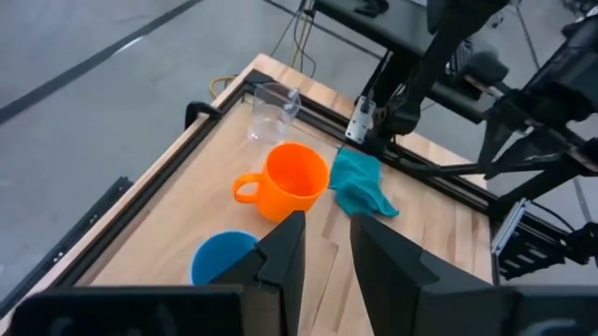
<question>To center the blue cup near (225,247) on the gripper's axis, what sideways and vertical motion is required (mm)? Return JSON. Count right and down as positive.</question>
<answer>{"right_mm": -90, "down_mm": 126}</answer>
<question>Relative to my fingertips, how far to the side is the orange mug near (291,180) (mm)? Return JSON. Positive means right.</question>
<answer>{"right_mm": -26}</answer>
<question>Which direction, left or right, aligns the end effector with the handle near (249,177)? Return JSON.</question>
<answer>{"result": "left"}</answer>
